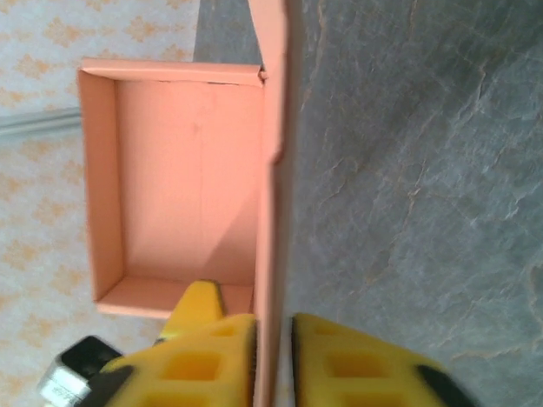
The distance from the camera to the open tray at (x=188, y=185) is 225 mm.
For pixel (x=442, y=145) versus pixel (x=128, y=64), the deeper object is pixel (x=442, y=145).
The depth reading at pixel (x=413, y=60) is 237 mm.
